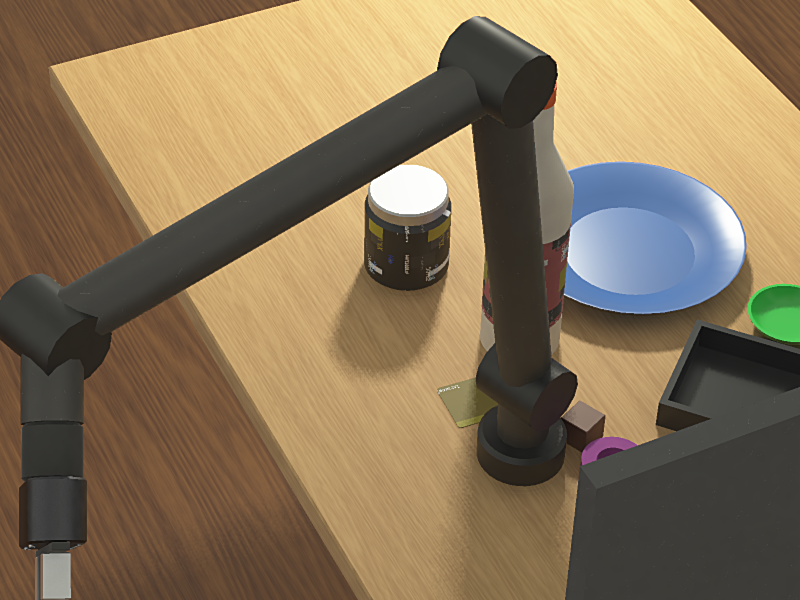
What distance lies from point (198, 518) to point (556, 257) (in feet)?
3.672

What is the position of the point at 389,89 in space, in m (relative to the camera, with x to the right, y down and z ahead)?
(-0.011, -0.228, 2.308)

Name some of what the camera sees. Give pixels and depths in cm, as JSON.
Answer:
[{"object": "jar", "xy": [407, 228], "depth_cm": 201.7}]

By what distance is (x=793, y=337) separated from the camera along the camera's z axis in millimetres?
2031

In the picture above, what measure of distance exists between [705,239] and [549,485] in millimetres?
366

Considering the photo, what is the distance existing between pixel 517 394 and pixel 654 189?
16.94 inches

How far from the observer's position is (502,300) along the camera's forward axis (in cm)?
174.0

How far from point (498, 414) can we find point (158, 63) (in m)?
0.680

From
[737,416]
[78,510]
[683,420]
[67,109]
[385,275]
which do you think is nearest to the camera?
[737,416]

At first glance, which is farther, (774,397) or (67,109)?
(67,109)

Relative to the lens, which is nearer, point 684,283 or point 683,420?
point 683,420

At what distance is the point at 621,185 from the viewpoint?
217.7cm

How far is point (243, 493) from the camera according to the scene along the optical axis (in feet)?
9.650

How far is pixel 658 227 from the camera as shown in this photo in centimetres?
214.4

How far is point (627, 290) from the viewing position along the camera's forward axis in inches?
81.71

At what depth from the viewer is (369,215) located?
6.671 feet

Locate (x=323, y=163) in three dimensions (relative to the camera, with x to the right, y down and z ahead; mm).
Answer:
(-56, -99, 1555)

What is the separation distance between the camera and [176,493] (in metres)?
2.939
